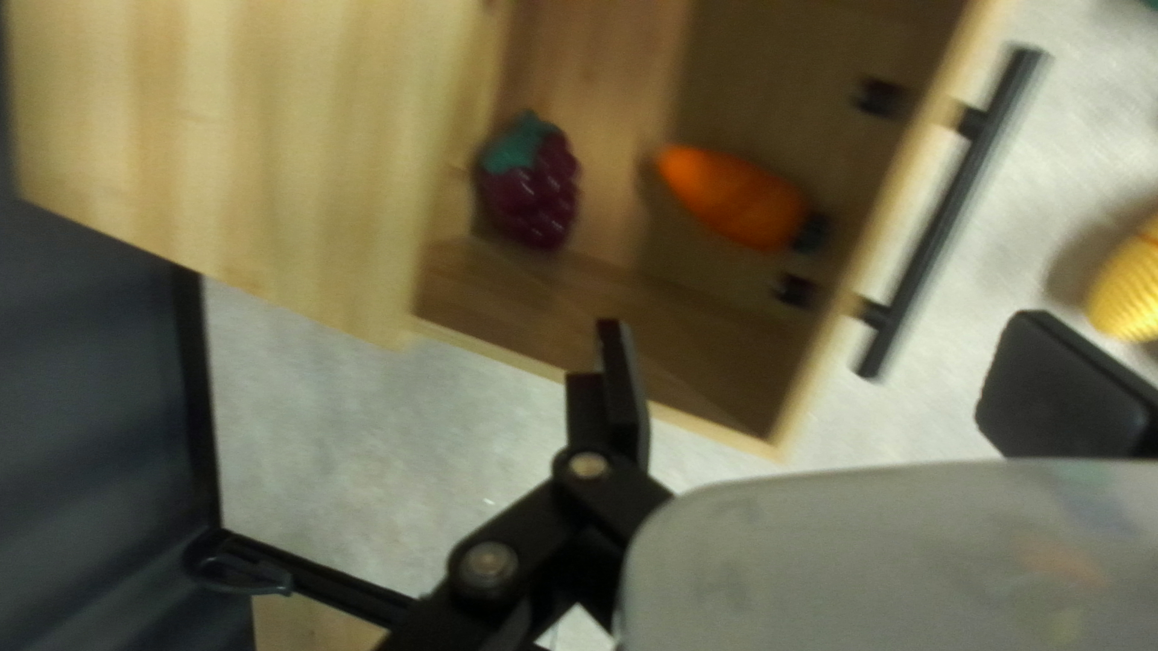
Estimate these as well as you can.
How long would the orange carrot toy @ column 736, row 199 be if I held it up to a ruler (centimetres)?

7.5cm

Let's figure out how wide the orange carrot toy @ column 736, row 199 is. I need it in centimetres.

3.6cm

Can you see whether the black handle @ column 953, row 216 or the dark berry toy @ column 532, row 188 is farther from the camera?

the dark berry toy

